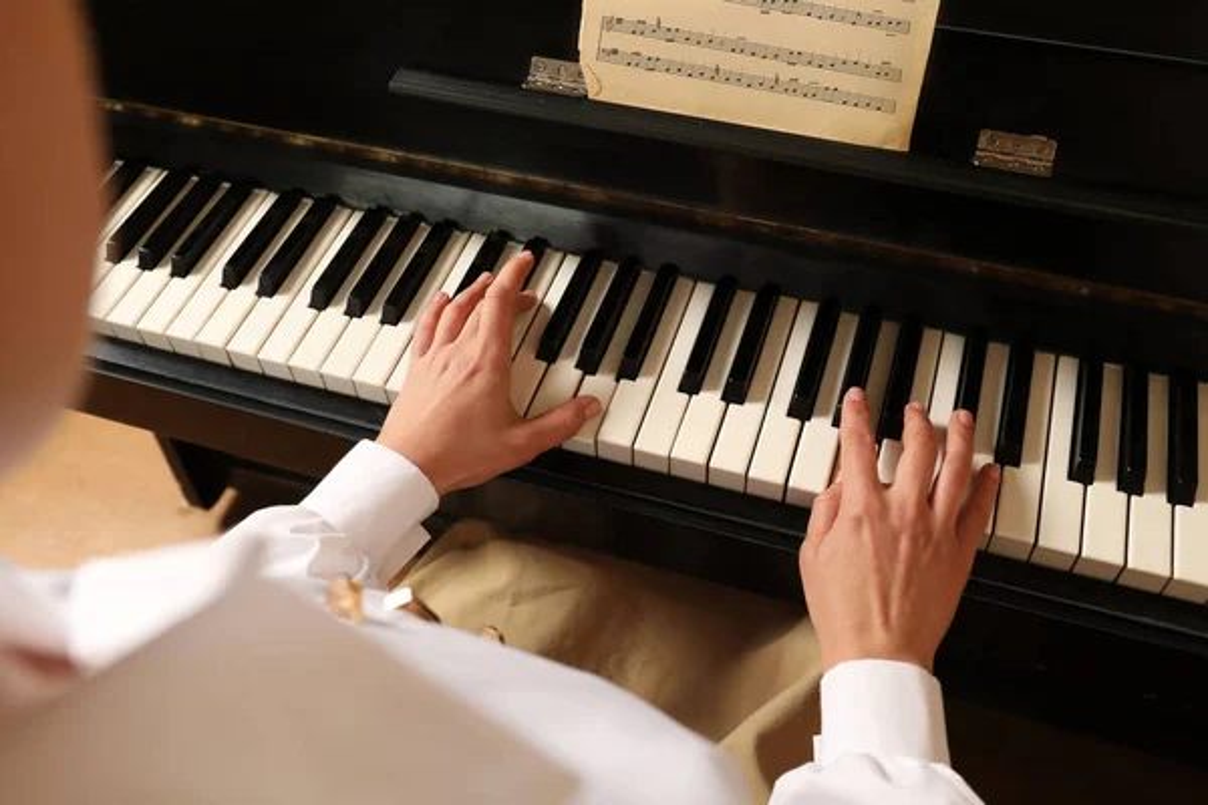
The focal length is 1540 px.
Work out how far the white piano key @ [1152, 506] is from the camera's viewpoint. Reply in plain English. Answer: The white piano key @ [1152, 506] has a depth from the camera of 0.798 metres.
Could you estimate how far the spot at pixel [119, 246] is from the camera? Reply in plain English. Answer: From the lens, the spot at pixel [119, 246] is about 0.950 metres away.
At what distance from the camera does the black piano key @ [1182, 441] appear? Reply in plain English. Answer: The black piano key @ [1182, 441] appears at a camera distance of 0.815 metres.
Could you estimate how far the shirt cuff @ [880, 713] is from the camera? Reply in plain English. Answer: The shirt cuff @ [880, 713] sits 0.752 metres from the camera.
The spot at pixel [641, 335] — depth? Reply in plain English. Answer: The spot at pixel [641, 335] is at a depth of 0.878 metres.
